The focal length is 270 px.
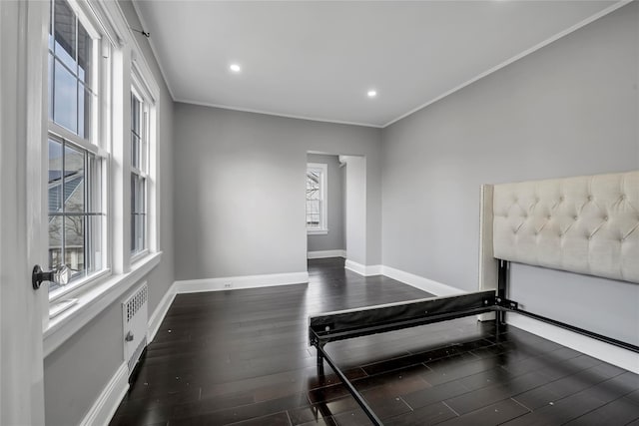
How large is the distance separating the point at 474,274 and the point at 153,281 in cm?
345

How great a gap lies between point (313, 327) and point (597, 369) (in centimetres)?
209

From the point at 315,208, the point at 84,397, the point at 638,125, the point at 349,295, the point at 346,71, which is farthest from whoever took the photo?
the point at 315,208

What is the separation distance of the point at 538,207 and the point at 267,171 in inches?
133

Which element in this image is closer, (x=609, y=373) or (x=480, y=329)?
(x=609, y=373)

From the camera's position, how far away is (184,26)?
2303mm

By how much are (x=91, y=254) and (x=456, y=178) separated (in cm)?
364

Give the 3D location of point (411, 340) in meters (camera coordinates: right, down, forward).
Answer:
(0.82, 1.13, 2.43)

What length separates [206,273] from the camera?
3990mm

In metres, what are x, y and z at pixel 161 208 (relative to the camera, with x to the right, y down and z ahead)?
(-1.74, -0.05, 3.02)

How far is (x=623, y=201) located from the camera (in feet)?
6.15

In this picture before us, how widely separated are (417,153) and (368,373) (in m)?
3.20

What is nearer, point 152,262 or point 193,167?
point 152,262

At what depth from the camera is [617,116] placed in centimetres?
204

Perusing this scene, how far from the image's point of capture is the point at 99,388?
147cm

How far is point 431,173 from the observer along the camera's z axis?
386cm

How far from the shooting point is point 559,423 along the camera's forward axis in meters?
1.50

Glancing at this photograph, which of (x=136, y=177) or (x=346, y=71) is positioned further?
(x=346, y=71)

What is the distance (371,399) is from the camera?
1.67 metres

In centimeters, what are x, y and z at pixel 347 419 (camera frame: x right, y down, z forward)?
(16, 114, 152)

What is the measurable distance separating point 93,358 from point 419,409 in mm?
1793

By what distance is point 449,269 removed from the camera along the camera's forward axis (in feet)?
11.6

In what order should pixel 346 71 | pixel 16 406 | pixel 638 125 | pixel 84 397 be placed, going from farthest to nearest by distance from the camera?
pixel 346 71 > pixel 638 125 > pixel 84 397 > pixel 16 406
